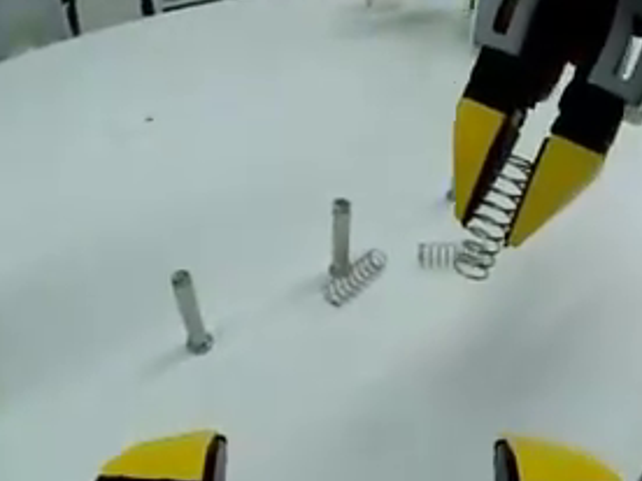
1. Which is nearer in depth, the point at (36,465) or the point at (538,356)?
point at (36,465)
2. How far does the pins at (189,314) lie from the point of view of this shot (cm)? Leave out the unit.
27
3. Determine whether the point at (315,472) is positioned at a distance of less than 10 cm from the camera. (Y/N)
N
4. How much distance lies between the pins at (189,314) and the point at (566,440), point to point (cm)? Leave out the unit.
22
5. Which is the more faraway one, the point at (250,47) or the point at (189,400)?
point at (250,47)
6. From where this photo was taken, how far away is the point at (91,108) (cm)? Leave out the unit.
60
